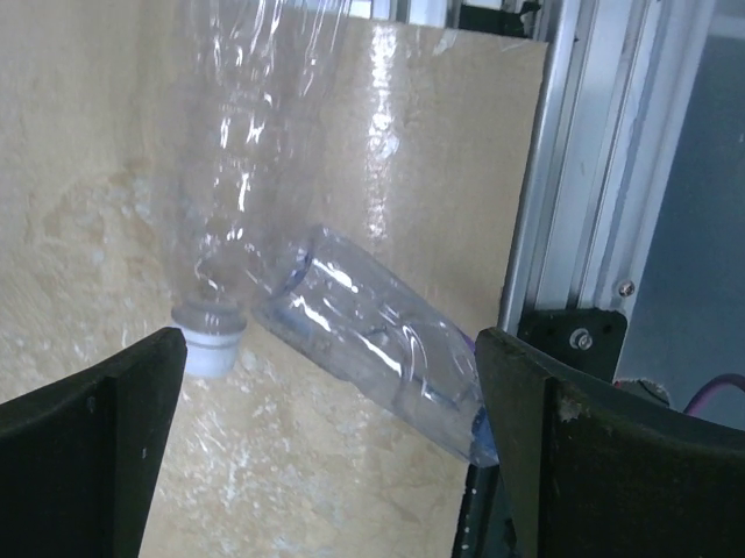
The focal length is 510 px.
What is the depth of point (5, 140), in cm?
20.7
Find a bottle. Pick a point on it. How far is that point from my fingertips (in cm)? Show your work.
Where the fingertips would meet: pixel (330, 339), depth ≈ 15.0 cm
Bottle: pixel (259, 47), depth ≈ 22.0 cm
Forward = object depth - fingertip depth = 22.0 - 15.0 = 7.0 cm
Right of the fingertips ≈ -3.2 cm
Down from the fingertips ≈ -12.1 cm
Distance = √(forward² + right² + down²) = √(7.0² + (-3.2)² + (-12.1)²) = 14.3 cm
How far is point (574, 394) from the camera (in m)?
0.093
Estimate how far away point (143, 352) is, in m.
0.123
